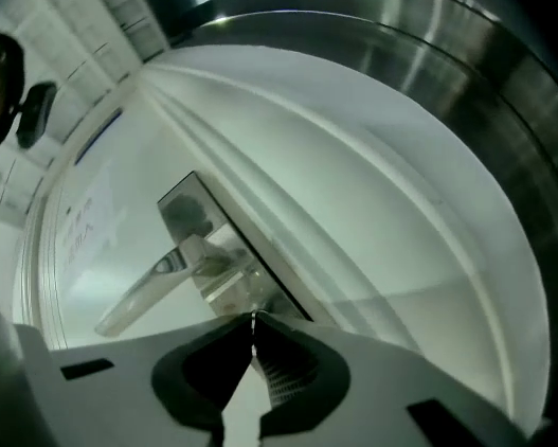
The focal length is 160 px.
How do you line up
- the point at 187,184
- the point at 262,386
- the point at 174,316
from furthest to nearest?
the point at 187,184 → the point at 174,316 → the point at 262,386

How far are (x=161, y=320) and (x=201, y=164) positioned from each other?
206 millimetres

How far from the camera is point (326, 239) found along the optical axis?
113mm

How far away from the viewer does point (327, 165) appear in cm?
12.3

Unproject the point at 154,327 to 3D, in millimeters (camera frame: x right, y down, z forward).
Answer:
(-144, 122, 130)

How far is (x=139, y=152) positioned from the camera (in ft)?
0.79

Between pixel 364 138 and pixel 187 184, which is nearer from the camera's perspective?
pixel 364 138

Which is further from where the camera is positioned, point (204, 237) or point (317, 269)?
point (204, 237)

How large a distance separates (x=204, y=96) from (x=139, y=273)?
0.899ft

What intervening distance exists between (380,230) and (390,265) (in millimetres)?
24

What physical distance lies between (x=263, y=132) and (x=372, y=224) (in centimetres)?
12.5

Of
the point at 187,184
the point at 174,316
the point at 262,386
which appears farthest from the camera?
the point at 187,184

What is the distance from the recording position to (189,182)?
18.4cm

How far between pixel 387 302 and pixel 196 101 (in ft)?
1.10

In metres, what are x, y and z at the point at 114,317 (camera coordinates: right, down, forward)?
(-0.131, 0.075, 0.076)

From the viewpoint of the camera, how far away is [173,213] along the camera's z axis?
17.2 centimetres

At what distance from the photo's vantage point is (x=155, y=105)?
0.29 meters

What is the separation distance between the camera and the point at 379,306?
9.4 cm

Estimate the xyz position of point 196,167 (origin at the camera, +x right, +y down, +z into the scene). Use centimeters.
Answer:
(-11.2, -7.9, 19.9)

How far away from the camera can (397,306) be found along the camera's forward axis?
90 millimetres

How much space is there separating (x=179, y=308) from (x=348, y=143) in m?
0.23

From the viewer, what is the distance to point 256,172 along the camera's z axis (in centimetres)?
14.1

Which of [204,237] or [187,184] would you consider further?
[187,184]
